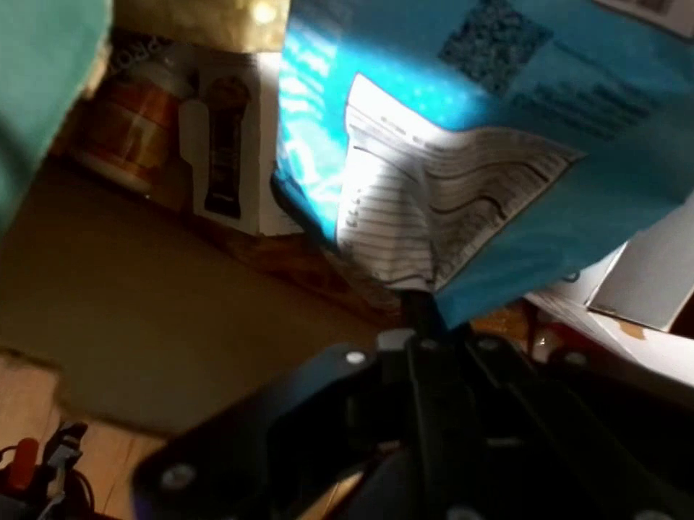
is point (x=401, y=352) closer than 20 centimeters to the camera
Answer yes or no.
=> yes
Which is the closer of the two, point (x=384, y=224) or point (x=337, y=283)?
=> point (x=384, y=224)
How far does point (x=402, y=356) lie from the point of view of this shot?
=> 12.6 centimeters
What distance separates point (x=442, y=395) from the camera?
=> 10.0 centimeters
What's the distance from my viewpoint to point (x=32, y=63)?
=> 9.7 centimeters
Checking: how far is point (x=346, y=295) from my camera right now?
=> 34.6 centimeters
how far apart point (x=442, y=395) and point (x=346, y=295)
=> 24.7 centimeters
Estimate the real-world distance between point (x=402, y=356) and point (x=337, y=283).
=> 21.7 centimeters
